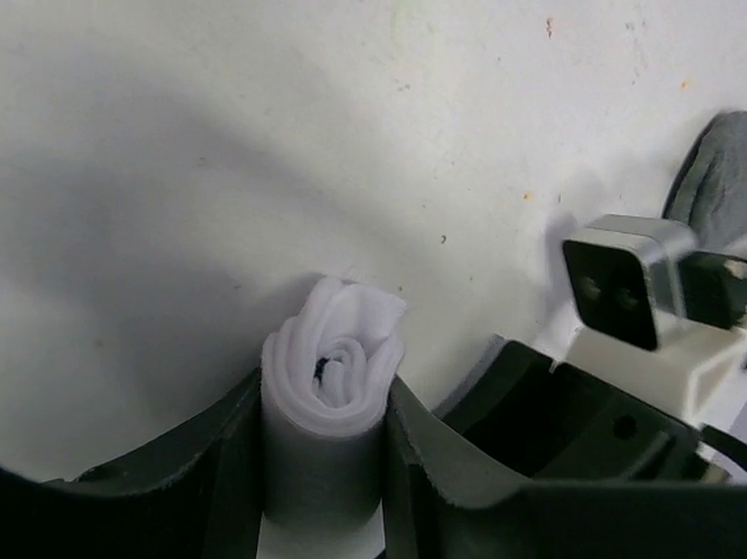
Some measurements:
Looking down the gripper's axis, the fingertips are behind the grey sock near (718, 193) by 12.9cm.
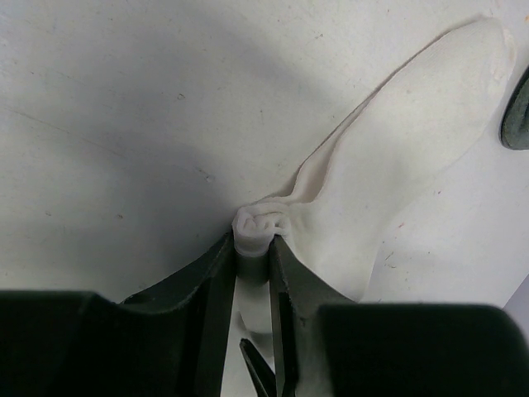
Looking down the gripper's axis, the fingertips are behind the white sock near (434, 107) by 7.1cm.
